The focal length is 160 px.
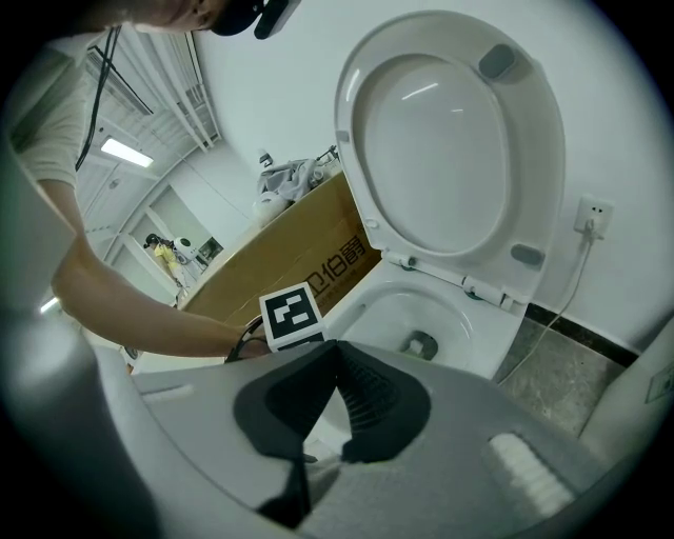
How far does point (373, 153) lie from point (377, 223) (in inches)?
5.97

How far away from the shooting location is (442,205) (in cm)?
21.1

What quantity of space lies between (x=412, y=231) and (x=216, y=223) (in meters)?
3.641

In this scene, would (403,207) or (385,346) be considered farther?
(385,346)

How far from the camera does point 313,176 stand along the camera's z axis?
18.98 inches

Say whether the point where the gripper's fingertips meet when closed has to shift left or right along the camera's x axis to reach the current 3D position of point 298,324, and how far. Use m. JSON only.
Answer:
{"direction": "left", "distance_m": 0.034}

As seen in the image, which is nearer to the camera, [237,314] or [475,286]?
[475,286]

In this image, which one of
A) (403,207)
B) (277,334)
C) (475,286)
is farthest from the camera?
(403,207)

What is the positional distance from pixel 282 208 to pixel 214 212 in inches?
128.74

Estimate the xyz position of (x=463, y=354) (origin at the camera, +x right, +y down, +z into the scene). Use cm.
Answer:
(23.7, 16.7, 23.0)

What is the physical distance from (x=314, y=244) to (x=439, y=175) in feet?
1.143

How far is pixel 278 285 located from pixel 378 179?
1.215 ft

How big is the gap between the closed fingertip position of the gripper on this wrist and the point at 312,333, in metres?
0.060

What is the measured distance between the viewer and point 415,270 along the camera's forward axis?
0.361 m

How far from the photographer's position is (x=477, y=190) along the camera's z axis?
14.9 cm

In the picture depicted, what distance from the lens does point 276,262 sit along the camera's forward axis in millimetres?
417

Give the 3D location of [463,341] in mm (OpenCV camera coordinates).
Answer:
(244, 147, 243)

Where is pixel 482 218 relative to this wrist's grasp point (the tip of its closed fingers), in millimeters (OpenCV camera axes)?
(195, -113, 54)

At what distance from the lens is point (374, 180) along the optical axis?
0.964ft

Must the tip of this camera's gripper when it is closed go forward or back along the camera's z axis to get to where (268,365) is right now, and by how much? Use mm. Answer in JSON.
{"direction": "back", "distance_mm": 39}

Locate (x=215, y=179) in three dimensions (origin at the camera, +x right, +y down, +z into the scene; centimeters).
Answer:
(-237.2, -167.4, 246.3)

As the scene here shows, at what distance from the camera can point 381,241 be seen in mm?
394

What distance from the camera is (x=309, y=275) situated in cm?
47.9

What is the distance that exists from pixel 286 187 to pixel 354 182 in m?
0.266

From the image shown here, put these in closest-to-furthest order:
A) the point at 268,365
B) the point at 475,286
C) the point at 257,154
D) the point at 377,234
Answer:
the point at 268,365
the point at 475,286
the point at 377,234
the point at 257,154

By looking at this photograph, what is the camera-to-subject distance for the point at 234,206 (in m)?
2.779

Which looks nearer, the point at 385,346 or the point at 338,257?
the point at 385,346
